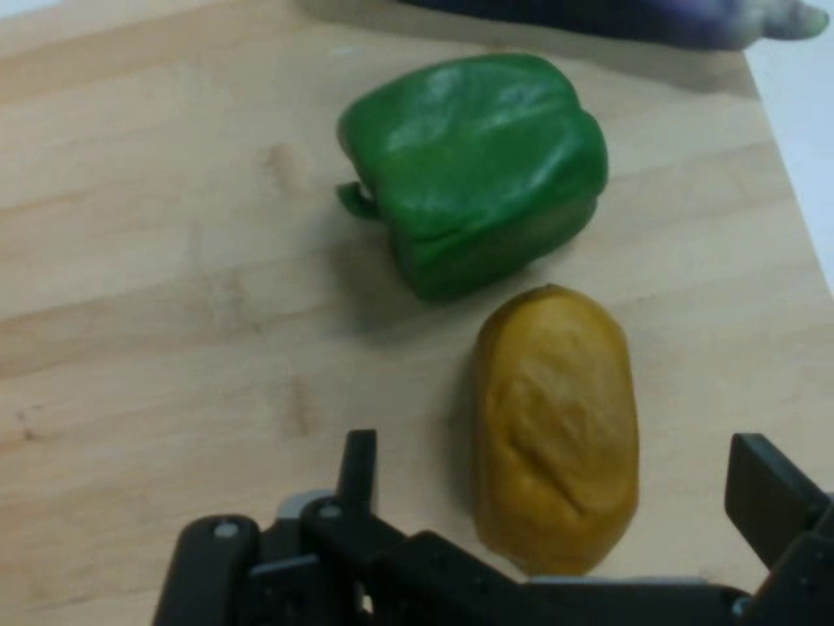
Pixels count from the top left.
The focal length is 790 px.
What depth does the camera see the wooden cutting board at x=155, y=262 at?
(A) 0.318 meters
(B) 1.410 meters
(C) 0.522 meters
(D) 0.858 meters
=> (A) 0.318 meters
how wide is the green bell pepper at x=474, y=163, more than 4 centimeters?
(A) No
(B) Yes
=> (B) Yes
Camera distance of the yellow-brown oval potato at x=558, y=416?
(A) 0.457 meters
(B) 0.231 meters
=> (B) 0.231 meters
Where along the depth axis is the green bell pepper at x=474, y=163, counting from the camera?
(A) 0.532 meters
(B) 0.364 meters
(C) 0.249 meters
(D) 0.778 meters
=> (C) 0.249 meters
